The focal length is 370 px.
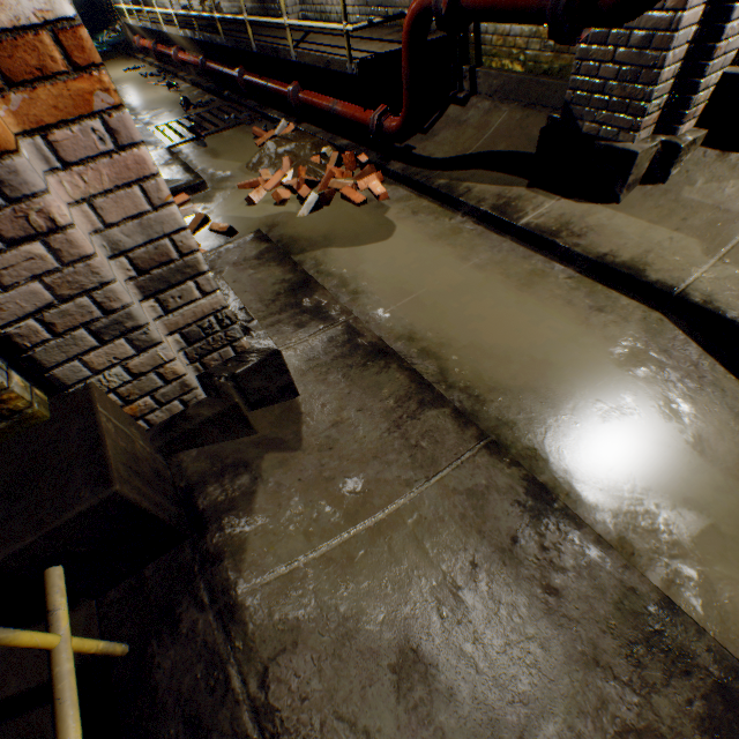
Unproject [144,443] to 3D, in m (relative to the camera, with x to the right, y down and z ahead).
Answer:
(-0.88, 0.29, 1.45)

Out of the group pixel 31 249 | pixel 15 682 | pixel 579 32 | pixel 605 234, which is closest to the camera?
pixel 31 249

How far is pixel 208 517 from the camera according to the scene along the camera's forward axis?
1.41 metres

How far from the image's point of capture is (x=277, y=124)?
579 centimetres

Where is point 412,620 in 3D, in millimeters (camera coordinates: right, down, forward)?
(154, 895, 1317)

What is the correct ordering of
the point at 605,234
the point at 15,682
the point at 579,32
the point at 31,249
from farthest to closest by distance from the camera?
1. the point at 605,234
2. the point at 579,32
3. the point at 15,682
4. the point at 31,249

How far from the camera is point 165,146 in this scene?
554 centimetres

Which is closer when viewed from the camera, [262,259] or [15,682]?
[15,682]

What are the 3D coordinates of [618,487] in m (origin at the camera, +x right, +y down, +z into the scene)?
(1.27, 0.61, 1.89)

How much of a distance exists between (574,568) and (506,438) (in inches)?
27.1

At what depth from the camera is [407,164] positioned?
411 centimetres

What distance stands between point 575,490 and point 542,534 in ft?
1.52

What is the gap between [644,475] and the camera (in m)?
1.93

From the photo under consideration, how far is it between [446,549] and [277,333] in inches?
65.8

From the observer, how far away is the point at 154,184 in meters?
1.21

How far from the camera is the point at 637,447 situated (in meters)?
2.00

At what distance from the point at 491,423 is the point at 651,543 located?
906mm

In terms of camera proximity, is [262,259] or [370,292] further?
[262,259]

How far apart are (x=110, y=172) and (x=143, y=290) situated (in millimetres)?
403

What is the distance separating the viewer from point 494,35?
3902 millimetres

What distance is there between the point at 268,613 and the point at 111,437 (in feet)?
2.52

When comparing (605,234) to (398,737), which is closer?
(398,737)

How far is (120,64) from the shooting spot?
1181 cm
